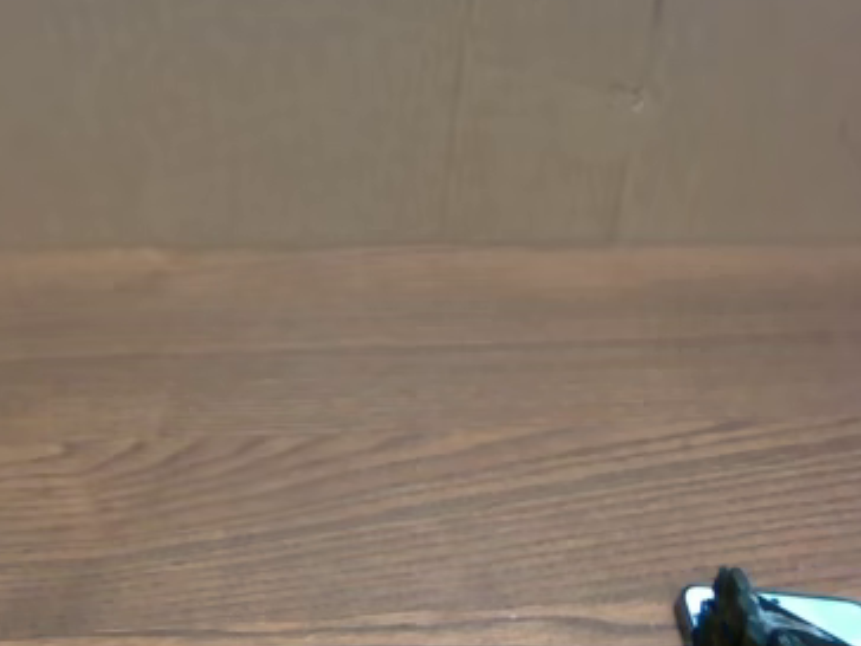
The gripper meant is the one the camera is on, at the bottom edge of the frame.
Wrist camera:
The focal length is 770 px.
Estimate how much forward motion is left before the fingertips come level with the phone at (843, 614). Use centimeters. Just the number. 15.2
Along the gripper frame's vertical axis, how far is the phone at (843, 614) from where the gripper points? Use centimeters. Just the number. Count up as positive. -15.0
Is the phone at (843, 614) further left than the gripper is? no
